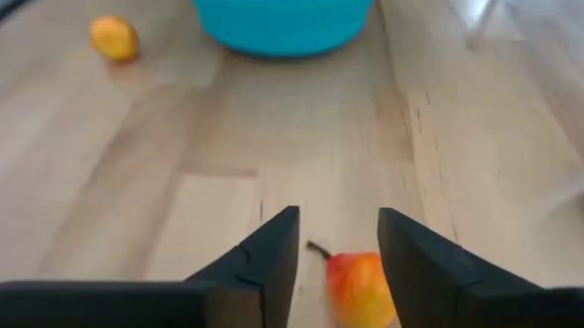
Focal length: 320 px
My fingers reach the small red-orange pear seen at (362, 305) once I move 7 millimetres right, 36 millimetres down and 2 millimetres back.
